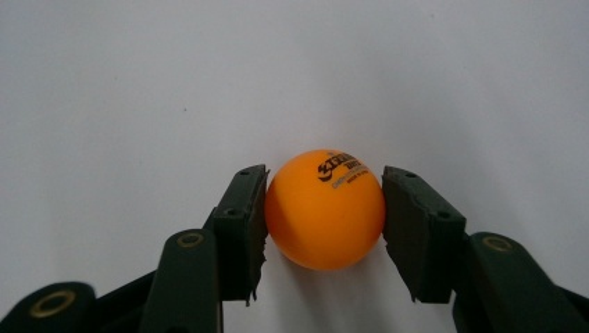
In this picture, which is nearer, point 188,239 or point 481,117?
point 188,239

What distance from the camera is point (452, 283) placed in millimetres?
69

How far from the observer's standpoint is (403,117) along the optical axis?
5.27 inches

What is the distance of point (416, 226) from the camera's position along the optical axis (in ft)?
0.232

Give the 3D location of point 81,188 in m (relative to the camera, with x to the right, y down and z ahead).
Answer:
(-0.092, 0.009, 0.130)

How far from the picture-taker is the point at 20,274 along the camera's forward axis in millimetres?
122

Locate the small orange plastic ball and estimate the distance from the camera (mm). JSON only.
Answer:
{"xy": [324, 208], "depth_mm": 72}

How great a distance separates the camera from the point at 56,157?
0.440 ft

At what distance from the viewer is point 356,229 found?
0.244 feet

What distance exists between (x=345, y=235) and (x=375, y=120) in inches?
2.94

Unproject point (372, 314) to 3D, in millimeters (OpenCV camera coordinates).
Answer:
(30, 56, 113)

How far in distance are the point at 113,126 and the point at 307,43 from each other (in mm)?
98

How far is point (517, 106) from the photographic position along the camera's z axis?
134 mm

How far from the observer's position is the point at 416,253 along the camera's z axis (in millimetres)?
71

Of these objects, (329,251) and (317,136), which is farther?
(317,136)

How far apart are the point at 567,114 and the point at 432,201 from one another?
11.0 centimetres

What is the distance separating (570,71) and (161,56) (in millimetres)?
191

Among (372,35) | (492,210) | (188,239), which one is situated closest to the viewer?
(188,239)
